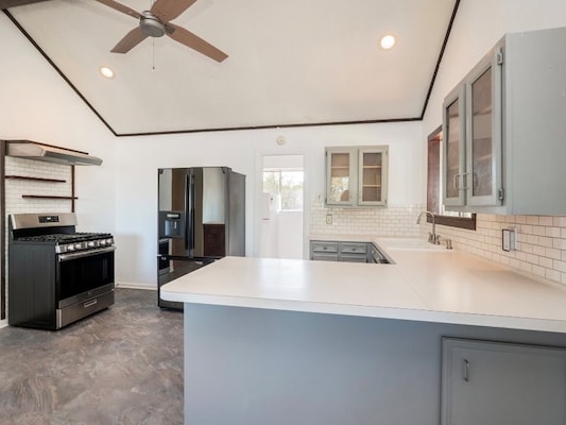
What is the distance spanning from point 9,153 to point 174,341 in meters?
2.65

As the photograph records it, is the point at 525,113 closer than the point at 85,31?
Yes

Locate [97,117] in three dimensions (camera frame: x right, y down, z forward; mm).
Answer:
(-2795, -1427, 4382)

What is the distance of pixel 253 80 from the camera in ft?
11.5

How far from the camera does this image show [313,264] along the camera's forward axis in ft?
5.87

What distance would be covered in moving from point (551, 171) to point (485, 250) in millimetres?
1045

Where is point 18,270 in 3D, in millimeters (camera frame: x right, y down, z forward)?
(-2785, 610, 3071)

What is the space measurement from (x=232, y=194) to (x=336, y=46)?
2039mm

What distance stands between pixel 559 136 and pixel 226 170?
3014 mm

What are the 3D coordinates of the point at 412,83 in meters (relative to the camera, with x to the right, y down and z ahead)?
(1.48, -1.48, 3.34)

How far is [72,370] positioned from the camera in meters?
2.30

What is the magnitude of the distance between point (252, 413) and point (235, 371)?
0.21 metres

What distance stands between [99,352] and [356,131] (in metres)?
3.81

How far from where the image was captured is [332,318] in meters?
1.31

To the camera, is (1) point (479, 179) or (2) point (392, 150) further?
(2) point (392, 150)

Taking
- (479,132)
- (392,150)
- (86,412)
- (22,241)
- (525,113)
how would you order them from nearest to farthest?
(525,113), (479,132), (86,412), (22,241), (392,150)

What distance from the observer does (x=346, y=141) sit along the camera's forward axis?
4.04m

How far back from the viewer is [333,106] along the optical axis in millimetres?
3771

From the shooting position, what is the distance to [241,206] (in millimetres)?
4143

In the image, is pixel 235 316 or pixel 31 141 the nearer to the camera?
pixel 235 316

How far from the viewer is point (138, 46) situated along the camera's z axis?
324cm

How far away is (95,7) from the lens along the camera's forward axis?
9.79ft

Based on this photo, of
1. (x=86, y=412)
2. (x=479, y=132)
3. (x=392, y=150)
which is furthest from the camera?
(x=392, y=150)
